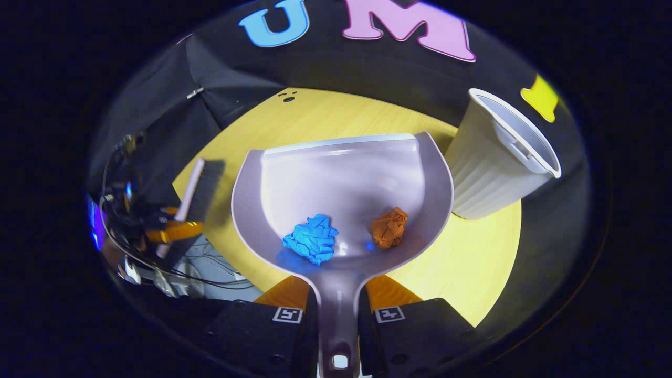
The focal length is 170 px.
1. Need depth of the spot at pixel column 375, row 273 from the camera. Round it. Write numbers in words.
four inches
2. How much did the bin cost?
The photo doesn't show what the bin cost.
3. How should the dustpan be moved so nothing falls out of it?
Keep it level or tip its open front edge slightly up, and move it slowly by the handle.
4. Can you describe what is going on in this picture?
A dustpan holding two crumpled pieces, one blue and one orange-brown, is held over a light yellow wooden table. A pale bin stands on the right, a brush is on the left, and colorful letters hang on the dark backdrop behind.
